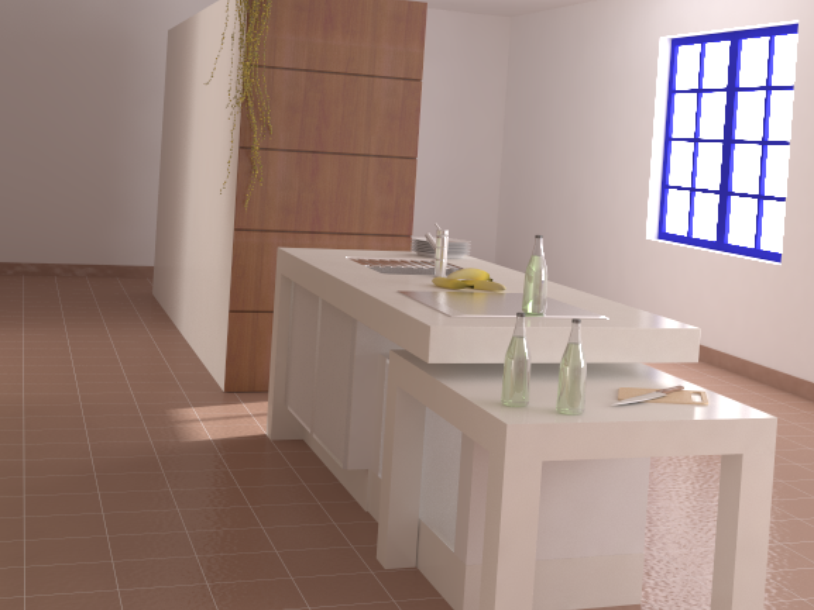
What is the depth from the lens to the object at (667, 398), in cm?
335.2
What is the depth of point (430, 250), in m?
5.376
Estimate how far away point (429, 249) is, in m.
5.376
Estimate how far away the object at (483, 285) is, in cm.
423.0
